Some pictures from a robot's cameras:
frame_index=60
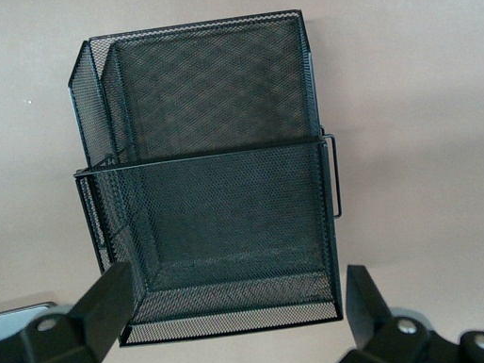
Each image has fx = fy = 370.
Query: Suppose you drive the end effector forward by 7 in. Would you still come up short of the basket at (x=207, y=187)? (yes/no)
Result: yes
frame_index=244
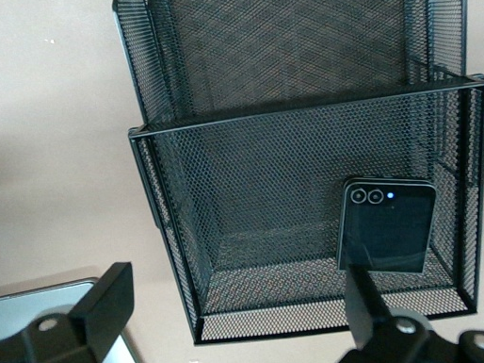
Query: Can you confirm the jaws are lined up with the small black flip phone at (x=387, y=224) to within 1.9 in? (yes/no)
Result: no
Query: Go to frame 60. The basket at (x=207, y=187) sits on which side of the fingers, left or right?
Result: left
